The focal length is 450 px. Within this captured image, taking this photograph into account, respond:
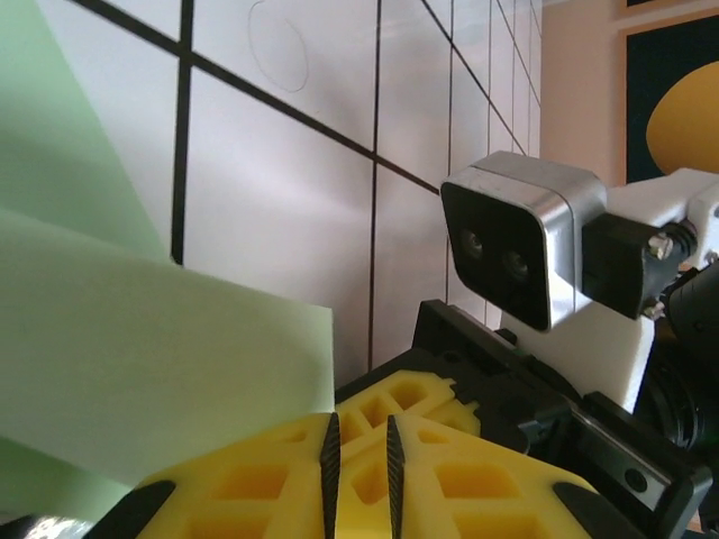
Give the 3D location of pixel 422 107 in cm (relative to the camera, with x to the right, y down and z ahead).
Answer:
(3.6, -9.0, 24.2)

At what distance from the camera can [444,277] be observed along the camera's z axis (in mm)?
275

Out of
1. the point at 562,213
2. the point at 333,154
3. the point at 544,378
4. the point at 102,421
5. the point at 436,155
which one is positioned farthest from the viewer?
the point at 436,155

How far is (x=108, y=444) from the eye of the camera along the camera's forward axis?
0.08m

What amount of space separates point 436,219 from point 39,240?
0.21 metres

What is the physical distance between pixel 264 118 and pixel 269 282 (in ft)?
0.16

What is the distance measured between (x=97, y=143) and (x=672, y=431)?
0.20 metres

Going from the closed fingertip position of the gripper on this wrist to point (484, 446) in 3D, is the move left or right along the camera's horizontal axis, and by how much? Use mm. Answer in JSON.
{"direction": "right", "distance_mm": 20}

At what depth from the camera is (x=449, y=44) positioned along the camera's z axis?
0.920 feet

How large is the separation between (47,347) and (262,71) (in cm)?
9.4

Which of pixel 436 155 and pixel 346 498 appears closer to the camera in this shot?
pixel 346 498

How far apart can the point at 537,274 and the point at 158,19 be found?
111 mm

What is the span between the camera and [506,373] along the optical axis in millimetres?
140

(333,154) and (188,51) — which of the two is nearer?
(188,51)

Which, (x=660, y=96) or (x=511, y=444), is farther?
(x=660, y=96)

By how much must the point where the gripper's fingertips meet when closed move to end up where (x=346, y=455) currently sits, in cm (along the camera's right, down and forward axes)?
(-0.4, 1.6, 2.7)

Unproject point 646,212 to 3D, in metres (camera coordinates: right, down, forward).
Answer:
(0.071, -0.015, 0.108)

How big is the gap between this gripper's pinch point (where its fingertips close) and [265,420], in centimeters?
2.2

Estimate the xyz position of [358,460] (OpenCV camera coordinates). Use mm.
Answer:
(0, 51, 119)

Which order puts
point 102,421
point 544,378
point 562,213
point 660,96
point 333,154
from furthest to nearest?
1. point 660,96
2. point 333,154
3. point 544,378
4. point 562,213
5. point 102,421

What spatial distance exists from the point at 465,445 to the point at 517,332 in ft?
0.31

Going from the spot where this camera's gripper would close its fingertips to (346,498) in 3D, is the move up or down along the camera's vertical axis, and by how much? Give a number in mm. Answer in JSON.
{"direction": "down", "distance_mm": 23}

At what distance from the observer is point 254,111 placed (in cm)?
12.9

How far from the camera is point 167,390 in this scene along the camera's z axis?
3.52 inches

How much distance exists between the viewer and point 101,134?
0.09 meters

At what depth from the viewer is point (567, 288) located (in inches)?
4.61

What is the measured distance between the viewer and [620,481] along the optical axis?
0.12m
